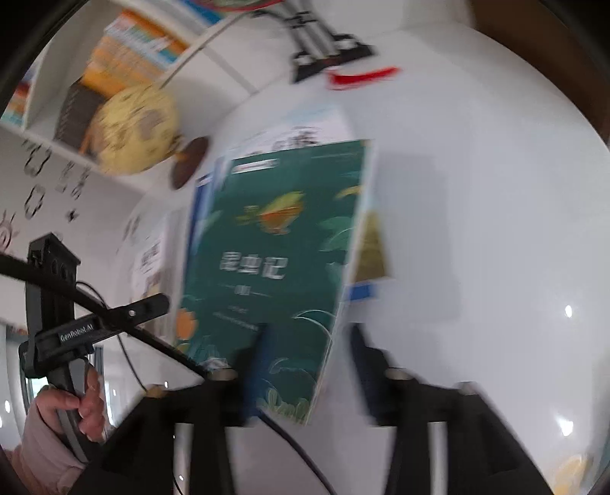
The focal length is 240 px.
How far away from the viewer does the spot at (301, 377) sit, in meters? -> 0.137 meters
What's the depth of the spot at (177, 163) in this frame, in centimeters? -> 44.5 centimeters
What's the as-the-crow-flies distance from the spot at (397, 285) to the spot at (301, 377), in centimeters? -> 9.3 centimeters
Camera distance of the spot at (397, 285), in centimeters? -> 16.4 centimeters
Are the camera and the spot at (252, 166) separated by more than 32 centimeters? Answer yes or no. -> no
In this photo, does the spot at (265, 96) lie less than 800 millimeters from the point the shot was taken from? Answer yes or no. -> yes
